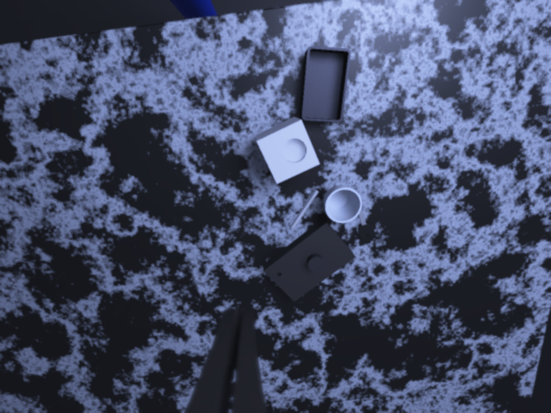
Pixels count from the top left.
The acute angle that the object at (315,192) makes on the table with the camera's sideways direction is 59°.
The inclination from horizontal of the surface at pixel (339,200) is 0°.
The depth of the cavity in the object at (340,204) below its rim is 3.7 cm.
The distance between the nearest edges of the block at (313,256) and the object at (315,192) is 1.8 cm.
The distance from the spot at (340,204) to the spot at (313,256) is 9.4 cm.
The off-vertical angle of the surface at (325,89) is 90°.
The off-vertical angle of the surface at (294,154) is 90°.
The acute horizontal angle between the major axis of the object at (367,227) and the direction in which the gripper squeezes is 71°.
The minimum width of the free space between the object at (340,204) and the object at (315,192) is 1.1 cm.
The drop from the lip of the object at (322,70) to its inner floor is 2.1 cm.
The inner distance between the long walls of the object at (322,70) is 5.1 cm.
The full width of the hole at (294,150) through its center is 3.0 cm.
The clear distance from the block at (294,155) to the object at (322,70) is 0.8 cm.
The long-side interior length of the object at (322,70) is 8.6 cm.
